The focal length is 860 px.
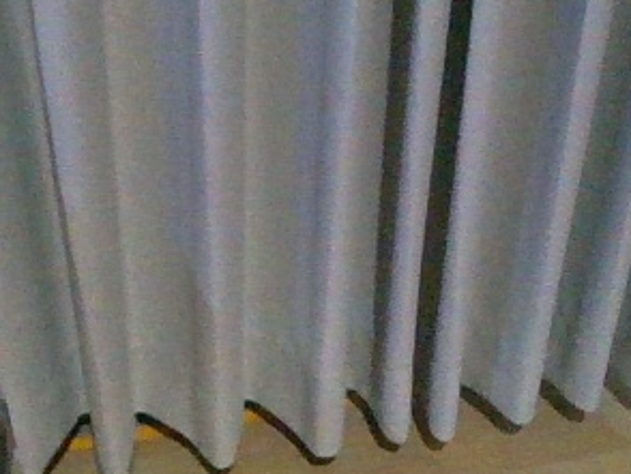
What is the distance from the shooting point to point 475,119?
2.663 ft

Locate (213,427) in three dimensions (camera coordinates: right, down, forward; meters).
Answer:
(-0.118, 0.220, 0.979)

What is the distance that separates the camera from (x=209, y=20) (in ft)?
2.33

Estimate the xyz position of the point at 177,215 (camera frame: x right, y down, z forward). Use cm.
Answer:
(-14.1, -2.2, 86.3)

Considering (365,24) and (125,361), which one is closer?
(365,24)

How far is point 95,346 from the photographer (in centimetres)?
88.3

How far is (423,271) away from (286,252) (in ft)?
0.51

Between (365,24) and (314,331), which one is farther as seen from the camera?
(314,331)

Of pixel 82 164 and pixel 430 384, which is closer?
pixel 82 164

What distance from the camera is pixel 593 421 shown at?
1.12 m

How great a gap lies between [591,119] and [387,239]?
24.0cm

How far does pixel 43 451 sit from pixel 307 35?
22.84 inches

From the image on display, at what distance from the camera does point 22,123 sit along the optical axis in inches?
30.68

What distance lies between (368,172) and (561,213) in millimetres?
209

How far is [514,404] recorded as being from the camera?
1032mm

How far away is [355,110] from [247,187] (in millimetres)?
145

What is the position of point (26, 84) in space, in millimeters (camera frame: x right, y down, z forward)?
(-263, -139, 767)

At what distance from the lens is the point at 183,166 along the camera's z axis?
0.82m

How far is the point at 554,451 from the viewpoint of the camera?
42.33 inches

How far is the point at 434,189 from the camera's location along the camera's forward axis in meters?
0.89

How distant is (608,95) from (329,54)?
0.30 m
